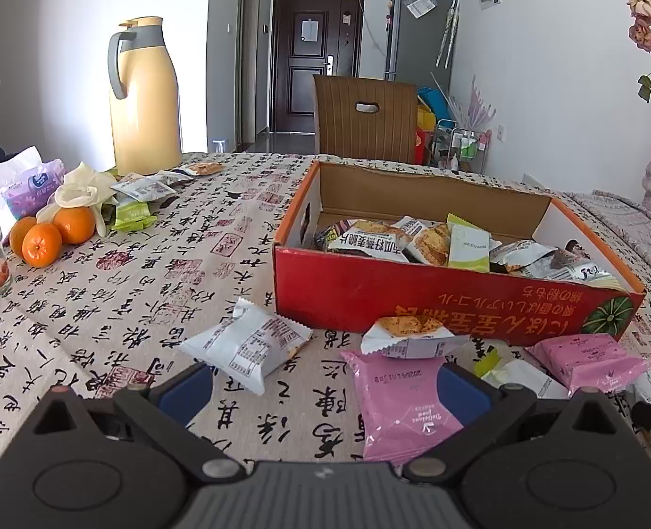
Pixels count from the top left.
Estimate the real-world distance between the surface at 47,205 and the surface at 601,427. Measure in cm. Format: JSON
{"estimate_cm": 52}
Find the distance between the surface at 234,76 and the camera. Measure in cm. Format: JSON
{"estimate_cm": 302}
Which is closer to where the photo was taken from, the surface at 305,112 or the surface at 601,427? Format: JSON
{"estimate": "surface at 601,427"}
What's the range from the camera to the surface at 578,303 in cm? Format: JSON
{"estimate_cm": 22}
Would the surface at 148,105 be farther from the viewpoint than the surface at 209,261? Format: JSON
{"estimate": true}
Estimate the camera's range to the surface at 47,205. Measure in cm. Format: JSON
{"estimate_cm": 34}
